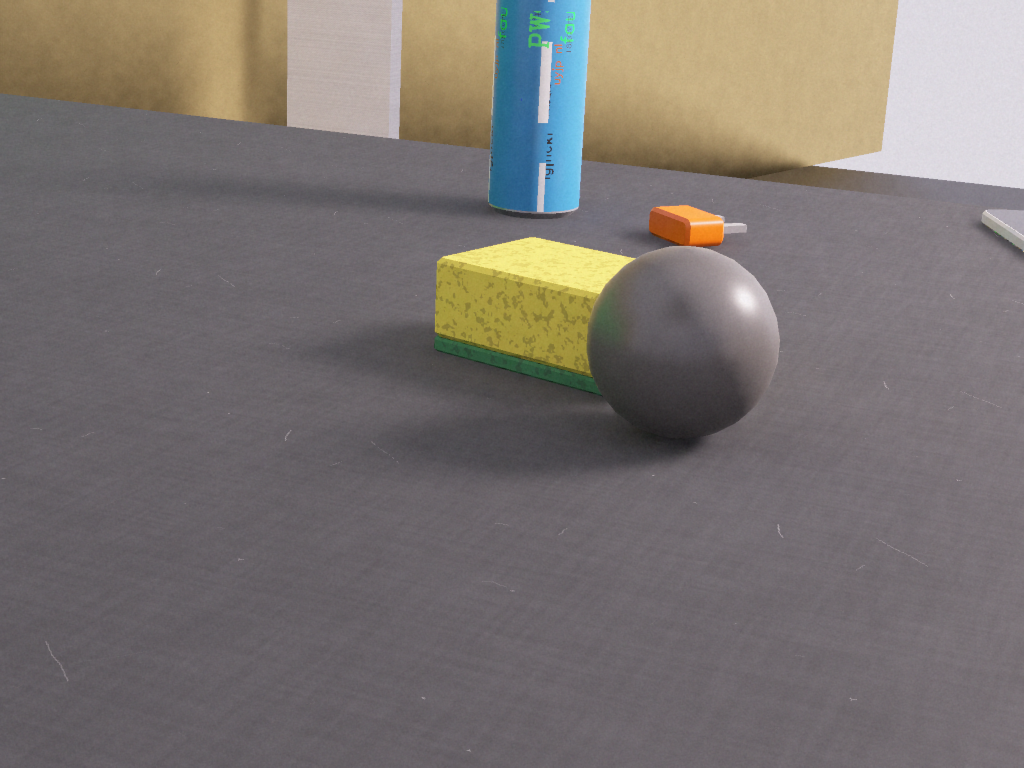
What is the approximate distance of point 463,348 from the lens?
2.129 ft

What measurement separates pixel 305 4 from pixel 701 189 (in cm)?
243.6

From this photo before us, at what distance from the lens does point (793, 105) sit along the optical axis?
5.208 m

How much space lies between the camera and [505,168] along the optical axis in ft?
3.022

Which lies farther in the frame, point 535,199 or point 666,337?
point 535,199

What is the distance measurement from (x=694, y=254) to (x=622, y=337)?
39 mm

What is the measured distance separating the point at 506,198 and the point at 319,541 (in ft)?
1.593

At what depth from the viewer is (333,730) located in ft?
1.195

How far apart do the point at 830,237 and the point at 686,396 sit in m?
0.408

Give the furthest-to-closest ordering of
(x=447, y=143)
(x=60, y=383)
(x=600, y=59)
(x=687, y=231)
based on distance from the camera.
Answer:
1. (x=600, y=59)
2. (x=447, y=143)
3. (x=687, y=231)
4. (x=60, y=383)

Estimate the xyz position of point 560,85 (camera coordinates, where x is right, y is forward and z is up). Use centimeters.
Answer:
(2.7, 90.4, 16.6)

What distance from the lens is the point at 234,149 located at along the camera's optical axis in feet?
3.634

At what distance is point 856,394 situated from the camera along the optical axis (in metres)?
0.629

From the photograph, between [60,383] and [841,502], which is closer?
[841,502]

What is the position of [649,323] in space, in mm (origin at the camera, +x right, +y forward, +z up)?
(45, 534, 20)

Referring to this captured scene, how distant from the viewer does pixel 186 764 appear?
1.141 feet

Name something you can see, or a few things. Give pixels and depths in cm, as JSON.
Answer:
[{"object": "charger", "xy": [690, 226], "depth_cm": 86.4}]

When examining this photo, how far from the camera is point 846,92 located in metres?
5.469
